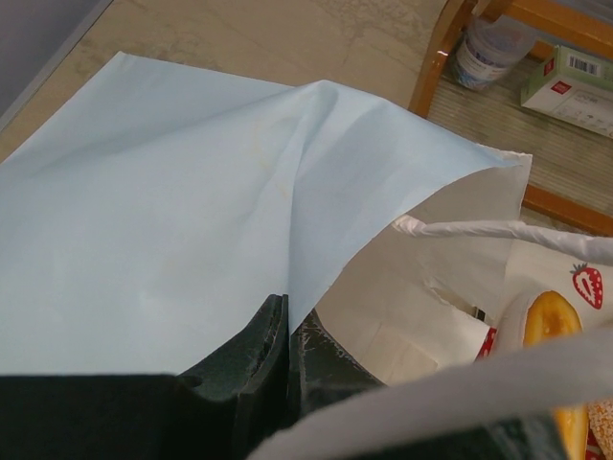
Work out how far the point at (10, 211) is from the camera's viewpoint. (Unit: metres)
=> approx. 0.269 m
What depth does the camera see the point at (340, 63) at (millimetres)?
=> approx. 416 mm
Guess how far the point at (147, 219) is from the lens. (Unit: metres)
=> approx. 0.259 m
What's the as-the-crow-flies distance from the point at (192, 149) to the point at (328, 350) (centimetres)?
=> approx. 20.3 cm
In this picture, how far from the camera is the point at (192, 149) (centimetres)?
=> approx. 26.2 cm
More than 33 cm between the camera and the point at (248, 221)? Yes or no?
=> no
